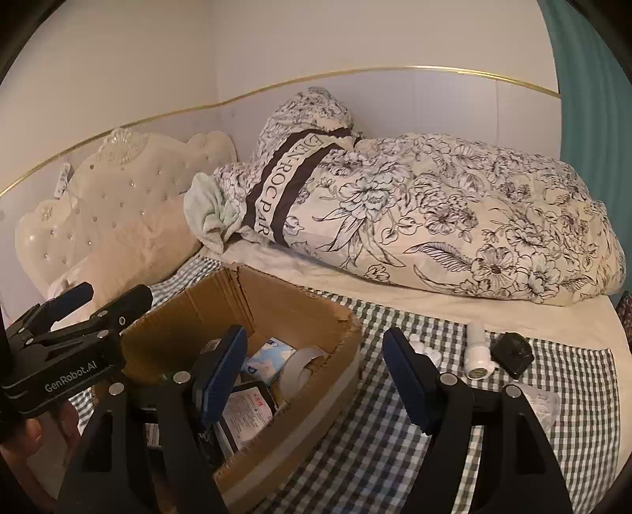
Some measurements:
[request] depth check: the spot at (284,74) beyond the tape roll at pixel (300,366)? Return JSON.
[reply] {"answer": true}
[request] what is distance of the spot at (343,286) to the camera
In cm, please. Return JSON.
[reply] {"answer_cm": 51.4}
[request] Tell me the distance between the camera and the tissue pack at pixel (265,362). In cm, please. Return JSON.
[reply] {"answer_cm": 33.6}
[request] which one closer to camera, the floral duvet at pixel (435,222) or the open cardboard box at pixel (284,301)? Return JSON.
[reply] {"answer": "open cardboard box"}
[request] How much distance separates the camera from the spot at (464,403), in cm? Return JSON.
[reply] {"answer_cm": 6.6}
